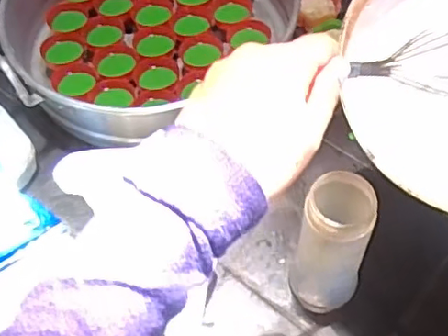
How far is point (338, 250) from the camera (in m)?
0.512
